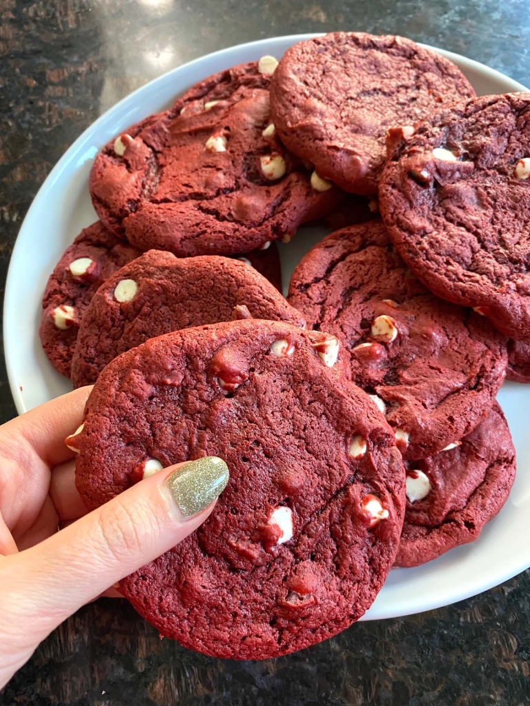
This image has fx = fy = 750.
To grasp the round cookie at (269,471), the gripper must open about 3.8 inches.
